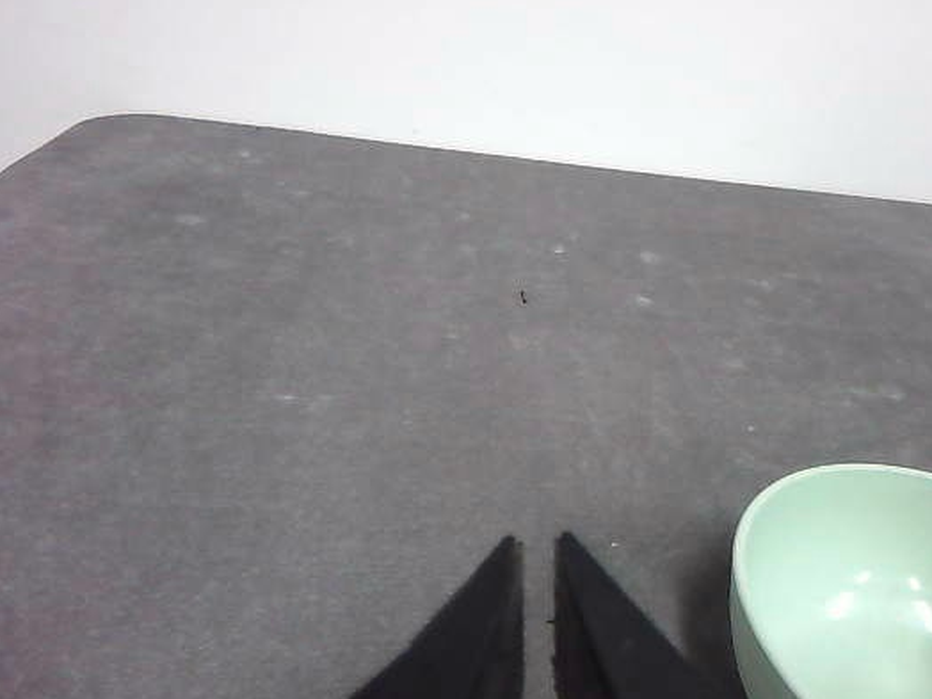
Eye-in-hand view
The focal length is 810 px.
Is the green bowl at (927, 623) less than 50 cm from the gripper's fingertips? Yes
